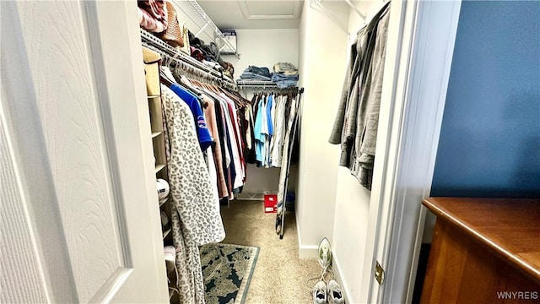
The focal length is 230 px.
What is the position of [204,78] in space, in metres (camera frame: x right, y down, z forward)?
(-0.54, -0.61, 1.88)

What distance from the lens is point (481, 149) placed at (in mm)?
540

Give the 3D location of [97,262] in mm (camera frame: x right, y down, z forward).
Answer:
(-313, 200, 415)

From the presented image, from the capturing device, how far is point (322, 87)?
1688 mm

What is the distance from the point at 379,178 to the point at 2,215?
0.69 m

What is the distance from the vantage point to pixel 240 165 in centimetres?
168

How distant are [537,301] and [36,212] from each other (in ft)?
2.55

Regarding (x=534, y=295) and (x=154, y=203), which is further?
(x=154, y=203)

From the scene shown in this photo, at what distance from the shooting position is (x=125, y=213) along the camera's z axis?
0.49 meters

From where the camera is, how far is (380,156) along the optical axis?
24.1 inches

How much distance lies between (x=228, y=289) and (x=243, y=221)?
979 mm

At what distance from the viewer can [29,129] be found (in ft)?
0.96

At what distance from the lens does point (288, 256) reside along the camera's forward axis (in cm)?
198

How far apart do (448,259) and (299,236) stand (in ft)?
5.59

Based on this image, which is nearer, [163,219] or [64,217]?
[64,217]

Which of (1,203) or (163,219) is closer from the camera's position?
(1,203)

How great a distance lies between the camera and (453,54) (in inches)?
19.8

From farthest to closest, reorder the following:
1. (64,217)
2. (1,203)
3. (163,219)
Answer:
(163,219), (64,217), (1,203)

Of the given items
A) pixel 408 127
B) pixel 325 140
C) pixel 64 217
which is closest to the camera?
pixel 64 217

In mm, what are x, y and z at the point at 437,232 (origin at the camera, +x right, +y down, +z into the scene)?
(383, 184, 523)

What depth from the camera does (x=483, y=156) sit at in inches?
21.4

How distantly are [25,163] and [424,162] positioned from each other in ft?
2.33

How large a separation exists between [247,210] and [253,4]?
7.27 ft
